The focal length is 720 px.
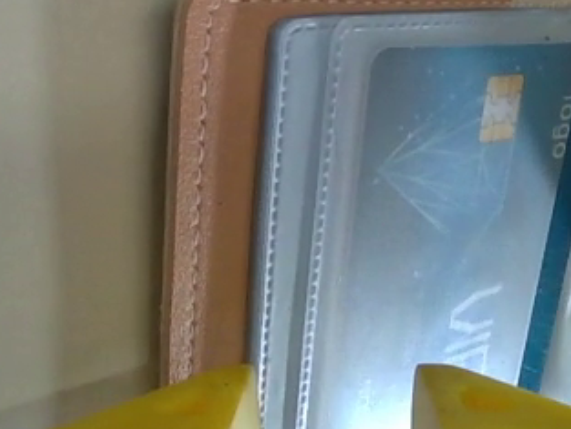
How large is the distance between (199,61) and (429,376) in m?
0.05

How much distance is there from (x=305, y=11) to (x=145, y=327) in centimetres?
5.0

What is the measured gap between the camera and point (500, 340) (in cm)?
13.7

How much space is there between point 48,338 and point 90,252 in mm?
13

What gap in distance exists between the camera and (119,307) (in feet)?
0.33

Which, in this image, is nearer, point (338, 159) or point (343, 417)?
point (338, 159)

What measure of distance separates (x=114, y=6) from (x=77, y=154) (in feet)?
0.06

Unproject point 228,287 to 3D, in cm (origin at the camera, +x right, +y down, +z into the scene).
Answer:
(-0.8, 1.0, 10.2)

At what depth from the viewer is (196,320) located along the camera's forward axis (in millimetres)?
101

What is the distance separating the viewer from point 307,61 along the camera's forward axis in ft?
0.30

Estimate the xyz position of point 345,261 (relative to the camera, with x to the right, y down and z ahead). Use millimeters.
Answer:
(9, 7, 107)

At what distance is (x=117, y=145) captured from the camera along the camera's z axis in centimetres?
9.2

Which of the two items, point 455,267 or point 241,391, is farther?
point 455,267

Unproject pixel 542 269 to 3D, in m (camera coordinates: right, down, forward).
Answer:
(0.049, 0.010, 0.136)

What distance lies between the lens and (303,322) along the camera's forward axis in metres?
0.11

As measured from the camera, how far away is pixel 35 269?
9.3 cm

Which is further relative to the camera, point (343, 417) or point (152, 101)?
point (343, 417)

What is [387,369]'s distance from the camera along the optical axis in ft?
0.40

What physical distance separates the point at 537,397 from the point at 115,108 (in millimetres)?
60

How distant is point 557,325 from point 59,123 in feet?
0.35

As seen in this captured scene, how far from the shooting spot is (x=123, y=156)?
3.67 inches
